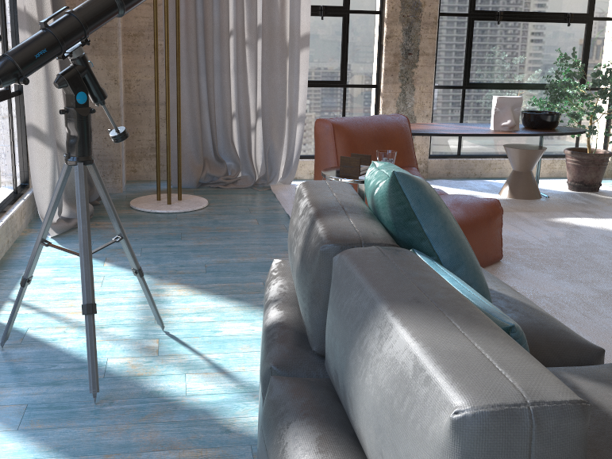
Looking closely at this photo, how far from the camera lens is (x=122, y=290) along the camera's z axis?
10.9ft

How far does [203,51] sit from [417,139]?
2.03 meters

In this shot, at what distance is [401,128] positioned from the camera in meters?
4.13

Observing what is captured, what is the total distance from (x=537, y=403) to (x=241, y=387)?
5.17ft

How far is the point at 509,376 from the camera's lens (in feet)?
3.45

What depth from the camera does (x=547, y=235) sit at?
4489mm

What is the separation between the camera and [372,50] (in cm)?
606

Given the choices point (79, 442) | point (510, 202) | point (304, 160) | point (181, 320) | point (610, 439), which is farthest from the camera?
point (304, 160)

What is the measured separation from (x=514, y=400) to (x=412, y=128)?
4582 millimetres

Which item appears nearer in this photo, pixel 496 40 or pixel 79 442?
pixel 79 442

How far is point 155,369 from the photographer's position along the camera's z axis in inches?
100

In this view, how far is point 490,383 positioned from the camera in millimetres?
1035

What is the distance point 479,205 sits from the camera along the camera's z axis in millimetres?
3783

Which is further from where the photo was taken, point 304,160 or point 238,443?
point 304,160

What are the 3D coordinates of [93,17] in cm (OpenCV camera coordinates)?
(-71, -71, 230)

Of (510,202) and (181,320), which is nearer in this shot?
(181,320)

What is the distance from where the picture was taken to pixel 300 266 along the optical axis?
6.50 ft

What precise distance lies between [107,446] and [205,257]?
1875 millimetres

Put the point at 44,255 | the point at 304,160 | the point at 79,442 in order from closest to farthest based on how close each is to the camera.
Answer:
the point at 79,442
the point at 44,255
the point at 304,160

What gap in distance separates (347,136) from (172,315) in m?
1.44

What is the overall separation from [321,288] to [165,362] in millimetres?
1031

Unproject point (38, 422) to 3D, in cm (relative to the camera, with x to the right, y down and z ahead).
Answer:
(-83, 60, 217)

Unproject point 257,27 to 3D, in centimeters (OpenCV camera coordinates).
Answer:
(-39, -164, 563)
